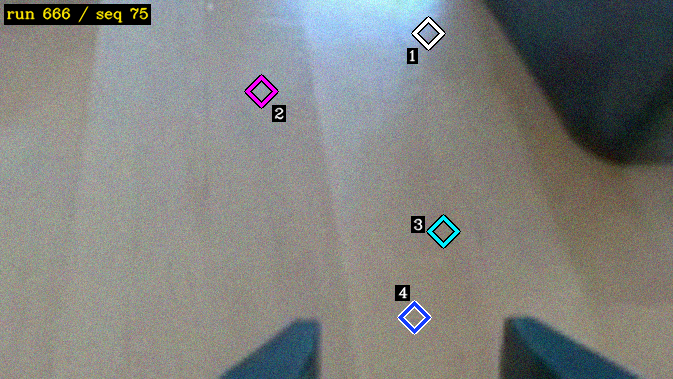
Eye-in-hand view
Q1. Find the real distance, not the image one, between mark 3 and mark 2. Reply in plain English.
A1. It's about 4 inches.

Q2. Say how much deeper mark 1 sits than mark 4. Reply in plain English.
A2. Around 5 inches deeper.

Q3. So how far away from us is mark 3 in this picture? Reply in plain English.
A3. Depth: 11 inches.

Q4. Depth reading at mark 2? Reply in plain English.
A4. I'd estimate 12 inches.

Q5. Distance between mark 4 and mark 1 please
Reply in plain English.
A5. approx 7 inches

